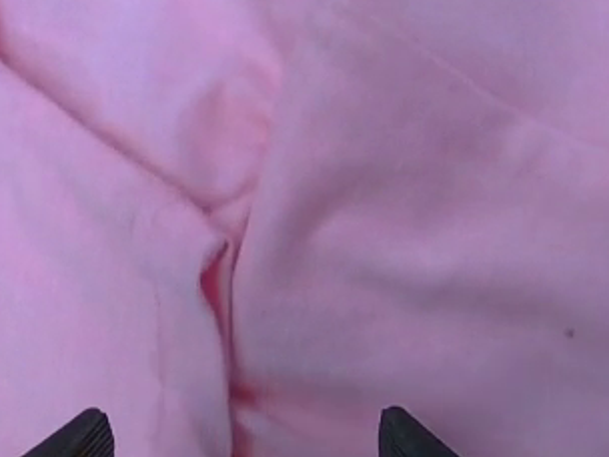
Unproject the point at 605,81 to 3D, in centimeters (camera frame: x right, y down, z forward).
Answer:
(5.3, -2.6, 14.7)

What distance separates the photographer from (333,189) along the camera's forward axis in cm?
14.9

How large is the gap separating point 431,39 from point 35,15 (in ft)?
0.31

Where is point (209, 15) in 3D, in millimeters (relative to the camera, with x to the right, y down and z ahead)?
(-21, -45, 176)

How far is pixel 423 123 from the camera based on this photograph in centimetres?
14.6

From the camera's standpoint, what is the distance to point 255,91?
0.555 feet

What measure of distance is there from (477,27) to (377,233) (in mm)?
41

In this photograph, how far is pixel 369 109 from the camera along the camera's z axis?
146mm

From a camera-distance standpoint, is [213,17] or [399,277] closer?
[399,277]

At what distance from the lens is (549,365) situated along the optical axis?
0.15m

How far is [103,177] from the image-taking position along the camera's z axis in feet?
0.55

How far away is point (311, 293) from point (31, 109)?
74mm

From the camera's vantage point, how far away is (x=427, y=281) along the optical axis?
5.90 inches

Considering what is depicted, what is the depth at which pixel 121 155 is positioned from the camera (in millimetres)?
166

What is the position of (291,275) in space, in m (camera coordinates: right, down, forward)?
(-0.003, 0.009, 0.155)

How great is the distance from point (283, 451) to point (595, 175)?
0.09m

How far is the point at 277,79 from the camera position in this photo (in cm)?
16.8

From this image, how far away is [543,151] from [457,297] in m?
0.03

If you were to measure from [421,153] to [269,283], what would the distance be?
0.04 metres

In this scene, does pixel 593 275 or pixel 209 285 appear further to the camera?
pixel 209 285

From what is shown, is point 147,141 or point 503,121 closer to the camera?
point 503,121
